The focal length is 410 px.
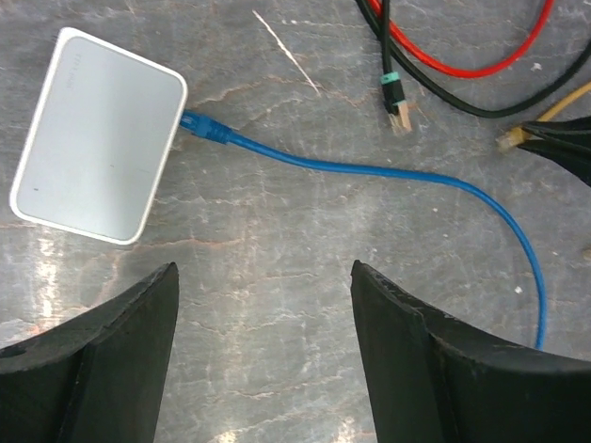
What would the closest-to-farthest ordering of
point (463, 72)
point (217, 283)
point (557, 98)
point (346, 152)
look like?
1. point (217, 283)
2. point (346, 152)
3. point (463, 72)
4. point (557, 98)

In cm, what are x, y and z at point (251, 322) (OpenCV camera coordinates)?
(-3.2, 7.3, 29.5)

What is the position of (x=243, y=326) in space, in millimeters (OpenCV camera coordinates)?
(-38, 76, 293)

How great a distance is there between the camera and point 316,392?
330mm

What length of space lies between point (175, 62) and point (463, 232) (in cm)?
27.0

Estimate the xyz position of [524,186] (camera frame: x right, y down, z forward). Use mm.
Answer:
(207, -32, 381)

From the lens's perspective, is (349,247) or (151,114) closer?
(151,114)

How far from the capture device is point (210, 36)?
0.822ft

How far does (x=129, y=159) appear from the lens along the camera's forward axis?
0.22m

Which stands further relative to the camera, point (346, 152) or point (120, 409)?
point (346, 152)

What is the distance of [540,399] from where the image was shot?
4.9 cm

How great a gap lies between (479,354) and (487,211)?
0.33 metres

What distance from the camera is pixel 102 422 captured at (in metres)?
0.08

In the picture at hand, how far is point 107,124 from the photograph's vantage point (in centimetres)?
21.6

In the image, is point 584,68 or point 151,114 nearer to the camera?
point 151,114

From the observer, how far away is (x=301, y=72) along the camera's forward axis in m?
0.28

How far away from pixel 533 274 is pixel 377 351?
35.8cm

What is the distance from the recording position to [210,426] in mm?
297

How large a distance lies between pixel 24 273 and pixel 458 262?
332 millimetres

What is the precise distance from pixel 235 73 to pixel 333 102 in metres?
0.07

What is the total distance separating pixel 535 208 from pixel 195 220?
1.038 ft

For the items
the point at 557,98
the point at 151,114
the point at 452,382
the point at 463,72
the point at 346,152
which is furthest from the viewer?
the point at 557,98

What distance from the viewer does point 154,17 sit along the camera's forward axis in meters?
0.24
